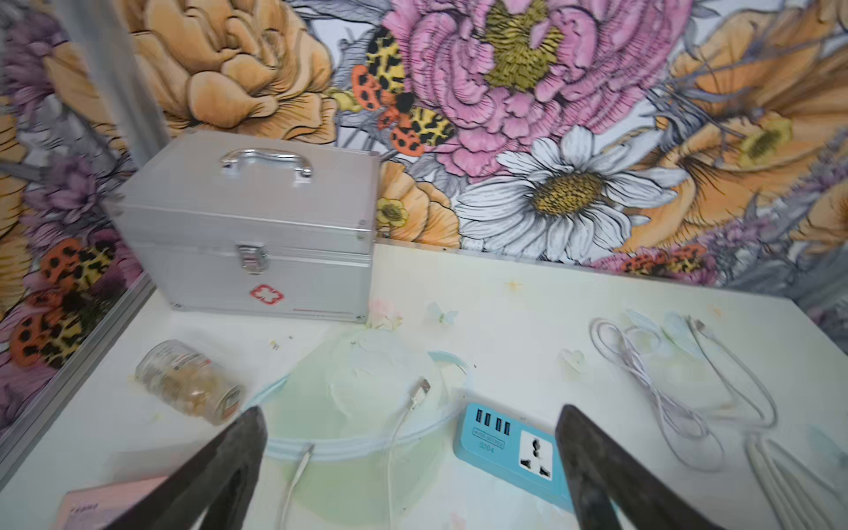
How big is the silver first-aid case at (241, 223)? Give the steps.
Physical span: about 24.1 cm
Opposite edges: (110, 214), (374, 233)
Span in pixels = sqrt((374 - 110)^2 + (233 - 214)^2) = 265 px
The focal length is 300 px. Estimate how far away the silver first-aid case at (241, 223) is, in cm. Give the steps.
Depth = focal length * physical span / span in pixels = 300 * 24.1 / 265 = 27.3 cm
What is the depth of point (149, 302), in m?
0.382
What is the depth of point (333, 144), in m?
0.435
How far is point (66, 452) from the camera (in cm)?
27.4
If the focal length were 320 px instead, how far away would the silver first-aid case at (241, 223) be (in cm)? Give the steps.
Depth = focal length * physical span / span in pixels = 320 * 24.1 / 265 = 29.1 cm
